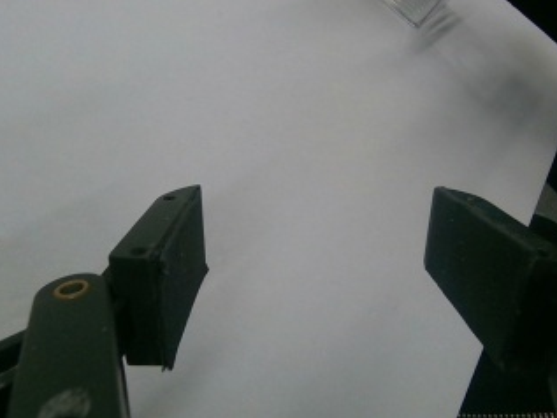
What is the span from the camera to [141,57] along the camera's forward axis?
0.668 ft

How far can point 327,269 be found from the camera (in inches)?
7.36

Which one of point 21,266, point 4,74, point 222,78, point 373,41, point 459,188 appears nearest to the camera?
point 21,266

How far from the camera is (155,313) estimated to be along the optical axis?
0.07 m

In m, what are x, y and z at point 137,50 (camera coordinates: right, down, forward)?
(-0.076, -0.086, 0.205)

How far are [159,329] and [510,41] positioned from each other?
48.6 cm

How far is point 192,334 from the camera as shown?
0.486ft

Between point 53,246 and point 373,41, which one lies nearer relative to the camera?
point 53,246

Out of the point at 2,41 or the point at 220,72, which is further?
the point at 220,72

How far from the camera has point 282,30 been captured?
0.27 meters

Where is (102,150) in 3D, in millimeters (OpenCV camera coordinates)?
(-78, -26, 169)

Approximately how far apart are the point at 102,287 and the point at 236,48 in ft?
0.67

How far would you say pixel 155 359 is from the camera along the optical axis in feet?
0.24

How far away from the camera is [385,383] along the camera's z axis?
17.1 centimetres

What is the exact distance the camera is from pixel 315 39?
27.6 cm

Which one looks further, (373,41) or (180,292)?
(373,41)

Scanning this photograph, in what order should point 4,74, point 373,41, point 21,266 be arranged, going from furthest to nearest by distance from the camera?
1. point 373,41
2. point 4,74
3. point 21,266

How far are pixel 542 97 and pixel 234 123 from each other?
0.34 m

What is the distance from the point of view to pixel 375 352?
0.577 ft

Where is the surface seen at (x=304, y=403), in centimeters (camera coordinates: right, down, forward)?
(1.1, 7.8, 15.3)

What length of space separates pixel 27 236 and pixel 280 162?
4.75 inches

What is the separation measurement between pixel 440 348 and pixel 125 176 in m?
0.17

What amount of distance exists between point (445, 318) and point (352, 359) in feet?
0.21
